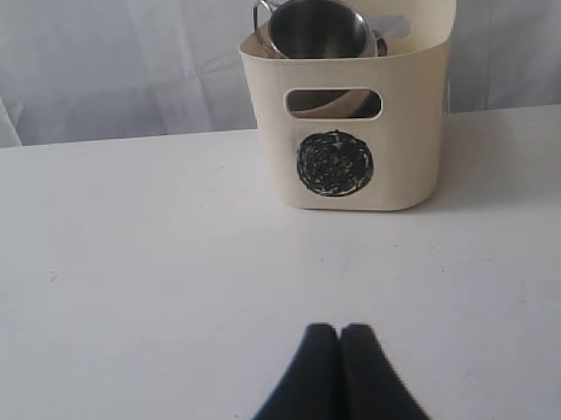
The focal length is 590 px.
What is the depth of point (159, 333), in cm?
41.2
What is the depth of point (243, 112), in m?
0.79
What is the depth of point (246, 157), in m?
0.66
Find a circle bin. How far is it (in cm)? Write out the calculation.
Position in the image: (377, 163)
Endpoints: (252, 100), (443, 100)
Size in pixels = 443 - 252 = 191 px
Actual size ~ 15.7 cm
Distance from the camera = focal length * actual size / size in pixels = 590 * 15.7 / 191 = 48.5 cm
